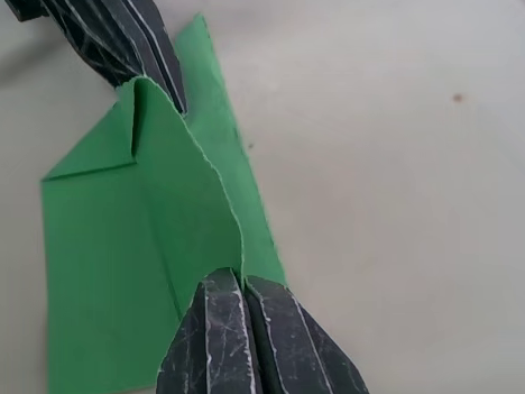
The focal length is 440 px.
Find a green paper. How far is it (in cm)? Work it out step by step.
Pixel: (152, 204)
Opposite edges: (44, 241), (252, 176)
Size in pixels = sqrt((252 - 44)**2 + (241 - 176)**2) = 218 px
Actual size ~ 7.4 cm
Distance from the camera = focal length * actual size / size in pixels = 440 * 7.4 / 218 = 14.9 cm
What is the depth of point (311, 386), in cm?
6.2
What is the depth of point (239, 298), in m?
0.078
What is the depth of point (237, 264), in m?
0.108
